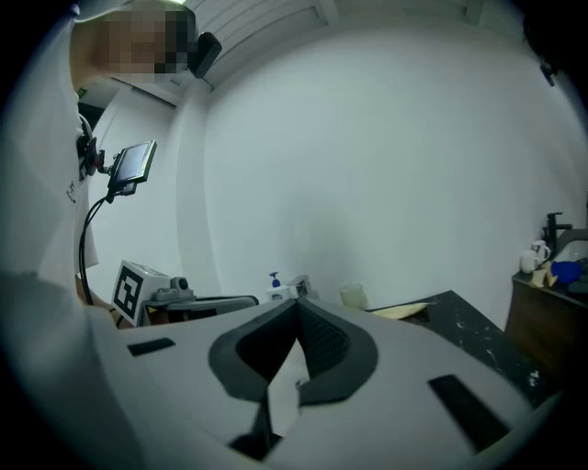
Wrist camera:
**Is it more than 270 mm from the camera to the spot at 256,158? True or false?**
true

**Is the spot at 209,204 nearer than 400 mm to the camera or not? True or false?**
false

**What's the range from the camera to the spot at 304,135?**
542 mm or so.

